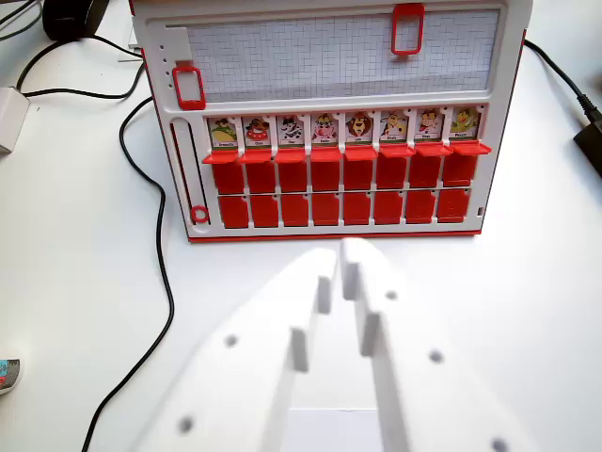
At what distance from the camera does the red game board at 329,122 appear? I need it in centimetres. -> 29.1 centimetres
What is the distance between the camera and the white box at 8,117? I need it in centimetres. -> 38.7 centimetres
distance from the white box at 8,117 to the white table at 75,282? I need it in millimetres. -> 227 millimetres
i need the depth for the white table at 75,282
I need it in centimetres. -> 33.7 centimetres
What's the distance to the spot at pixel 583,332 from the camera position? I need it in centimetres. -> 30.8 centimetres
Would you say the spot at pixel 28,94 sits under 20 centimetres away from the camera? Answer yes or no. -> no
